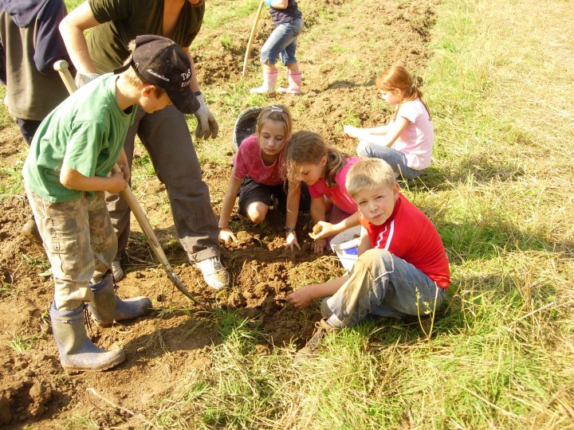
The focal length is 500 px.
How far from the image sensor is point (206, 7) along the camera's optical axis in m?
9.47

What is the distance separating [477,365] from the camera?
7.97ft

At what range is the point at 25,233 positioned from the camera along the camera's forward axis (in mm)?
3312

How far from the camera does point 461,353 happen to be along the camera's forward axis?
2613 millimetres

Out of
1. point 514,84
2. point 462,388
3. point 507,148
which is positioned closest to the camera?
point 462,388

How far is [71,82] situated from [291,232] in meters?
1.82

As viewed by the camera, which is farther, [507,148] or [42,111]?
[507,148]

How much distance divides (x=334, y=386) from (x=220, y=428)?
610mm

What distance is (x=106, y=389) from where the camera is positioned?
2.69m

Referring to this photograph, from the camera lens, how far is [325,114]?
5801 millimetres

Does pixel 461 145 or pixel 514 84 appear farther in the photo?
pixel 514 84

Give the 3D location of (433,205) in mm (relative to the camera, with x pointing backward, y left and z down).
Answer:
(-4012, -1178, -74)

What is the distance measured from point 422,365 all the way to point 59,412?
1.90m

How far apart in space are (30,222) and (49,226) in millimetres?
1077

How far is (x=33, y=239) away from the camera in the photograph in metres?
3.39

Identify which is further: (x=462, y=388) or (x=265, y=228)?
(x=265, y=228)

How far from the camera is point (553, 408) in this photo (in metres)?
2.17

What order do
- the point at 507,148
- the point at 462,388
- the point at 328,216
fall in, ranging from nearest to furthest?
1. the point at 462,388
2. the point at 328,216
3. the point at 507,148

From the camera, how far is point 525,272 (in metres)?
2.88

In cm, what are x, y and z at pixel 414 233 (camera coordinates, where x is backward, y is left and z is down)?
(-264, -68, 10)

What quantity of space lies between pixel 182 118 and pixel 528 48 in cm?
627

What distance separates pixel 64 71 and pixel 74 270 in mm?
1061

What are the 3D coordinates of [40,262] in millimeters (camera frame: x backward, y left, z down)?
(-3660, 1812, 348)
